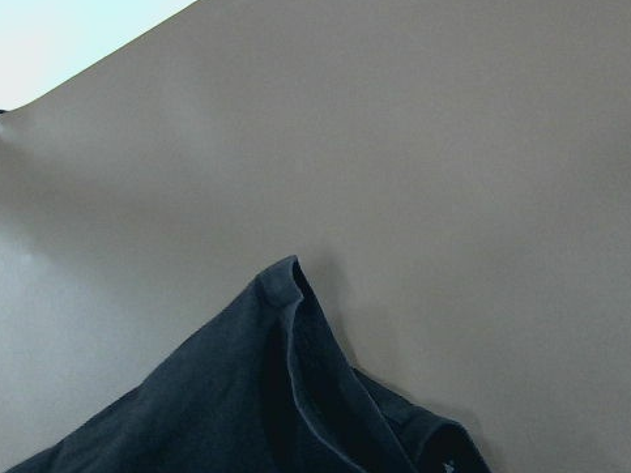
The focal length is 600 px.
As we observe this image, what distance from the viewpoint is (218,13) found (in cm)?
53.2

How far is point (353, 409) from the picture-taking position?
0.961ft

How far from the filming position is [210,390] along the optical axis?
12.41 inches

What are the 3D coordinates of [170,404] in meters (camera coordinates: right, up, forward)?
(-0.077, -0.089, 0.318)

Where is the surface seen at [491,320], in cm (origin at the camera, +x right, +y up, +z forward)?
(9.3, -4.4, 31.4)

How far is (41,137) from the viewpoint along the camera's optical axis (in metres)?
0.505

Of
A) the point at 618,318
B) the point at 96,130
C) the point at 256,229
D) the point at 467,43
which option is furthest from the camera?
the point at 96,130

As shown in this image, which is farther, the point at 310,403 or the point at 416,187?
the point at 416,187

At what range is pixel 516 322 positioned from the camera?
31.0 cm

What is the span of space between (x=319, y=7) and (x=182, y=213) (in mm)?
210

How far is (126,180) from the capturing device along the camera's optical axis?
45.0 cm

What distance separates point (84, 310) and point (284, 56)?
240 mm

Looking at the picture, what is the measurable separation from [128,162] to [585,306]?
0.332 meters

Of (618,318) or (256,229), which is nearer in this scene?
(618,318)

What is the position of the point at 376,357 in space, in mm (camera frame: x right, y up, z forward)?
(33, -65, 321)

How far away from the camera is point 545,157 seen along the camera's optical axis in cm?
35.9

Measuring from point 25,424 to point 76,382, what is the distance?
3.7cm

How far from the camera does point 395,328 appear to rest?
0.327m

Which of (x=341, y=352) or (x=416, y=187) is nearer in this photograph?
(x=341, y=352)

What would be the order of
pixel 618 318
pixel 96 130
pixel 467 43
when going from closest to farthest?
pixel 618 318 < pixel 467 43 < pixel 96 130

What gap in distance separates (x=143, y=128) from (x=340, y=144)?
16.6 centimetres

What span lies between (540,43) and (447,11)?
78 millimetres

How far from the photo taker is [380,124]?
41.0 cm
